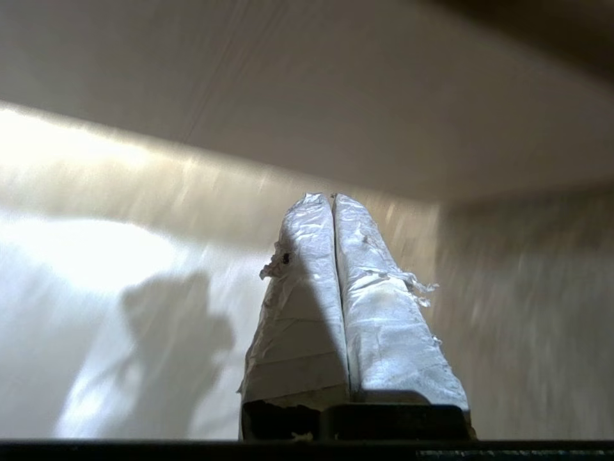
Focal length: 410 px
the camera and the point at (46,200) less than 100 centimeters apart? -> Yep.
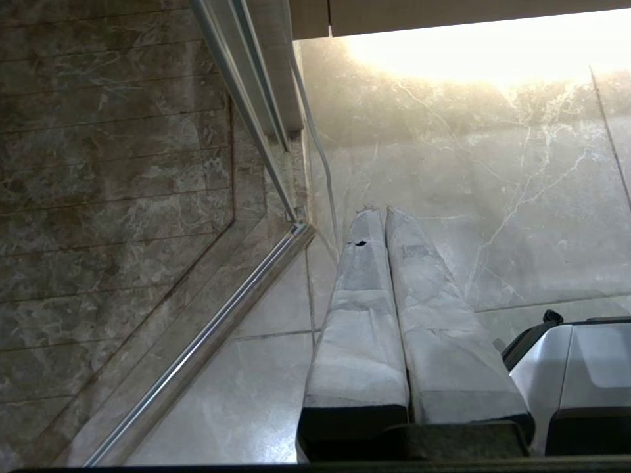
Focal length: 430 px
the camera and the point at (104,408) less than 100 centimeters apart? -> Yep.
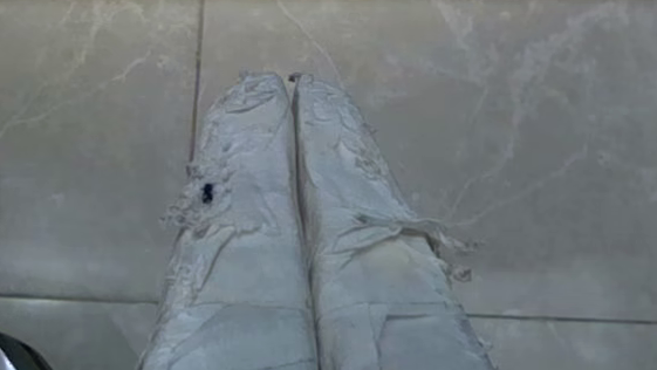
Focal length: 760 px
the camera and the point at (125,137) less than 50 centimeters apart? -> Nope.
